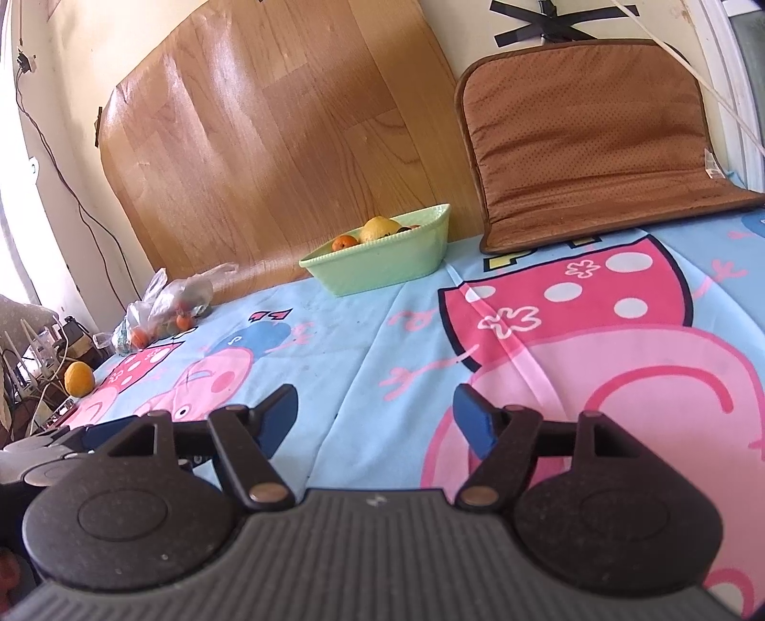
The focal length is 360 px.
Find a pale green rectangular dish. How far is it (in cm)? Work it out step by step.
Pixel: (382, 267)
Endpoints: (311, 274), (447, 235)
Apparent span = sqrt((447 - 311)**2 + (274 - 235)**2) = 141 px
Real span ~ 15.3 cm
Distance from the camera = focal length * real span / apparent span = 360 * 15.3 / 141 = 39.1 cm
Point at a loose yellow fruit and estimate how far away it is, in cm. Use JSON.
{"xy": [79, 378], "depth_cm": 44.8}
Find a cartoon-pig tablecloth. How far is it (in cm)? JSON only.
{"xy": [363, 334], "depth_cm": 29.1}
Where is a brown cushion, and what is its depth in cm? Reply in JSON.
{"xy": [597, 139], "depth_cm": 35.5}
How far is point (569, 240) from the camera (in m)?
0.30
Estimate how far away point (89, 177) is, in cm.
65.5
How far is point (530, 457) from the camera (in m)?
0.07
